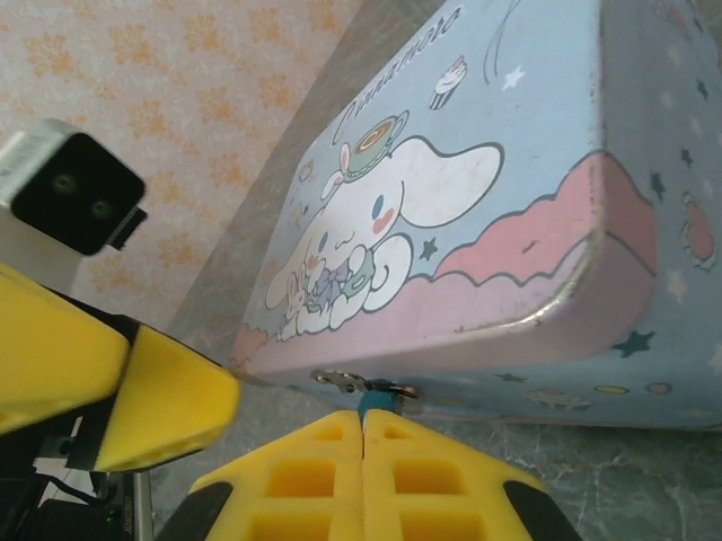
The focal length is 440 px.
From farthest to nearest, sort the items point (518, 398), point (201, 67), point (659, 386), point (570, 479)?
point (201, 67), point (570, 479), point (518, 398), point (659, 386)

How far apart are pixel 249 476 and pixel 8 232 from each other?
0.513ft

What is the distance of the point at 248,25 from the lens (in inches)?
25.20

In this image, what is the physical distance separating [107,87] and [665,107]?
0.668m

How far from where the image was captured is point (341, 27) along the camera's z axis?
2.306 feet

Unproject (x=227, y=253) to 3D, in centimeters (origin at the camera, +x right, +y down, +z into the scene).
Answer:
(-17.8, -1.8, 56.6)

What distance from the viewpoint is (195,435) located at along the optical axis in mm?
157

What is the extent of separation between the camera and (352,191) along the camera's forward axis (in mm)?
149

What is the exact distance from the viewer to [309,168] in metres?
0.210

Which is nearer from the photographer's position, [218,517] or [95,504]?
[218,517]

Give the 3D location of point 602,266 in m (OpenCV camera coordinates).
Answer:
(0.033, 0.000, 0.061)

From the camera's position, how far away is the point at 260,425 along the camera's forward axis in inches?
11.68

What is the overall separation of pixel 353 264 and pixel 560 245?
6.8 cm

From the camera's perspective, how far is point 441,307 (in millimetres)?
82

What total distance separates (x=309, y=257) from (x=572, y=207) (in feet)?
0.356

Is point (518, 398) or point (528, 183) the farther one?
point (518, 398)

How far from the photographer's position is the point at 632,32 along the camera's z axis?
0.270 feet

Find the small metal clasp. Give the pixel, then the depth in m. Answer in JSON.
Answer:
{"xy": [336, 380], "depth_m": 0.122}
